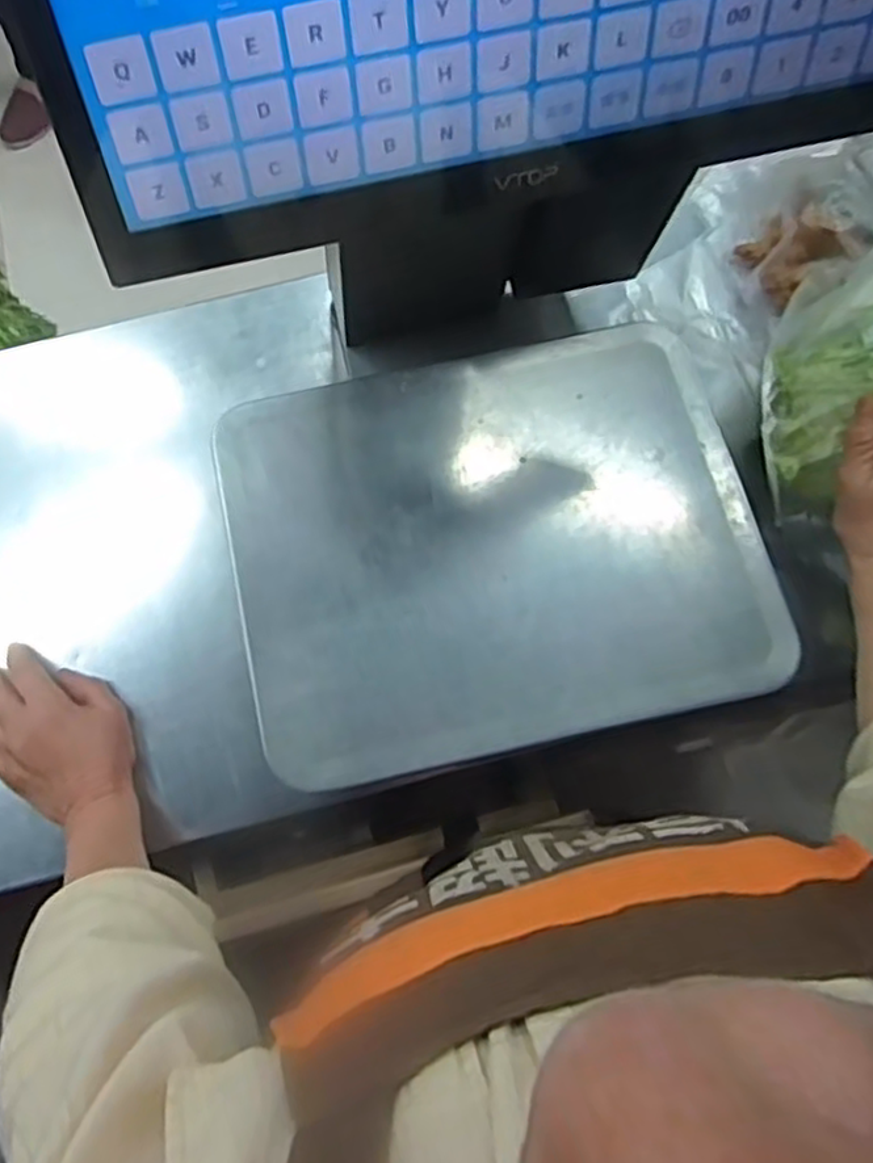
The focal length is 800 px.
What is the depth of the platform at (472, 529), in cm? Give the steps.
Edges: (240, 620), (750, 503)
True size ≈ 38.4 cm
Apparent size = √((750 - 240)² + (620 - 503)²) = 523 px
Depth = focal length · true size / apparent size = 800 · 38.4 / 523 = 58.7 cm
